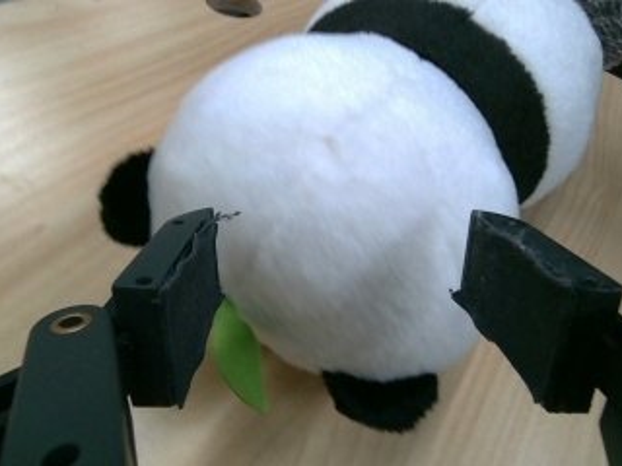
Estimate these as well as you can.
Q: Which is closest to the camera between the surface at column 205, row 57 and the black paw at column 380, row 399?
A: The black paw at column 380, row 399
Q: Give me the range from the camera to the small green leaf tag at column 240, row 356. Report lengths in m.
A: 0.159 m
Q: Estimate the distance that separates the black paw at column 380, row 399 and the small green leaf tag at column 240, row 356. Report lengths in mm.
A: 53 mm
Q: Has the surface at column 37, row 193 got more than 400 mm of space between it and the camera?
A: No
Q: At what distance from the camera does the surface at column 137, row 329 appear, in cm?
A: 6.9 cm
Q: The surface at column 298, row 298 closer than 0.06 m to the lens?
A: No
